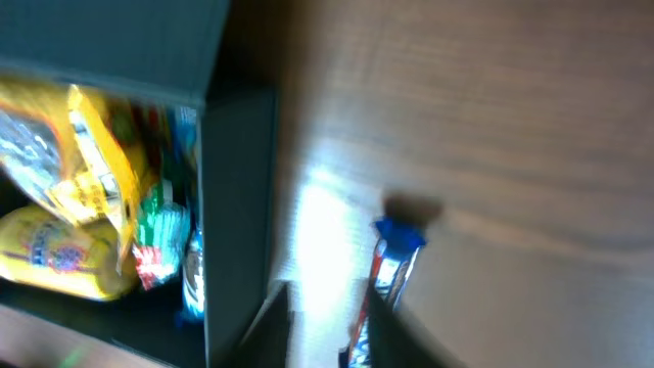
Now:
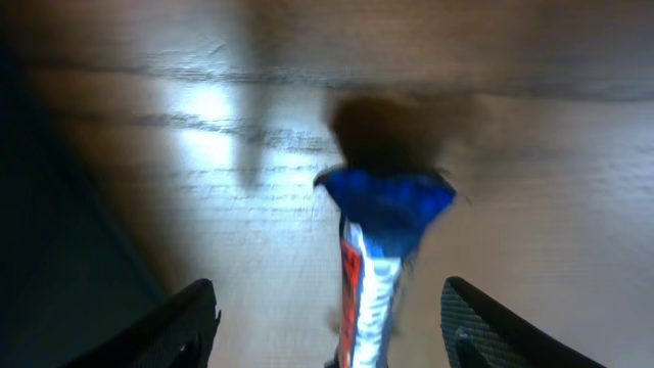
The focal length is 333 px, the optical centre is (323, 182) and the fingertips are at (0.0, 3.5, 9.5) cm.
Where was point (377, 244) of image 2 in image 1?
[391, 253]
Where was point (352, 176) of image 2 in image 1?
[386, 224]
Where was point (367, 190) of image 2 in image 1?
[391, 231]
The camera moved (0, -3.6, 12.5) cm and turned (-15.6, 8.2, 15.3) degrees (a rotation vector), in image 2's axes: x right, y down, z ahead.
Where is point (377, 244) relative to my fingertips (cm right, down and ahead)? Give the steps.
Same point in image 1: (391, 253)
Lens distortion: small
With the camera's turn undone = (391, 253) rotated by (15.6, -8.2, -15.3) degrees = (346, 148)
Shift in y = 148 - 244 = -96 px
Pixels from centre = 148 - 182 = -34 px
Depth = (focal length · move down - pixels from centre · move ahead) / shift = (333 · (-3.6) - (-34) · 12.5) / (-96) = (-1198.8 - (-425)) / (-96) = -773.8 / (-96) = 8.1 cm
Right of the camera = (x - centre x) · depth / focal length = (377 - 323) · 8.1 / 333 = 1.3 cm
Down from the camera = (y - centre y) · depth / focal length = (244 - 182) · 8.1 / 333 = 1.5 cm
From the fingertips = (right, down, depth) - fingertips = (1.3, 1.5, 8.1) - (0.0, 3.5, 9.5) = (1.3, -2.0, -1.4) cm
Between the fingers? no
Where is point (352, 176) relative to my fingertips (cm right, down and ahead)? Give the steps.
Same point in image 1: (386, 224)
Lens distortion: small
With the camera's turn undone = (386, 224) rotated by (15.6, -8.2, -15.3) degrees = (335, 122)
Shift in y = 122 - 176 = -54 px
Pixels from centre = 122 - 182 = -60 px
Depth = (focal length · move down - pixels from centre · move ahead) / shift = (333 · (-3.6) - (-60) · 12.5) / (-54) = (-1198.8 - (-750)) / (-54) = -448.8 / (-54) = 8.3 cm
Right of the camera = (x - centre x) · depth / focal length = (352 - 323) · 8.3 / 333 = 0.7 cm
Down from the camera = (y - centre y) · depth / focal length = (176 - 182) · 8.3 / 333 = -0.1 cm
From the fingertips = (right, down, depth) - fingertips = (0.7, -0.1, 8.3) - (0.0, 3.5, 9.5) = (0.7, -3.6, -1.2) cm
Between the fingers? no
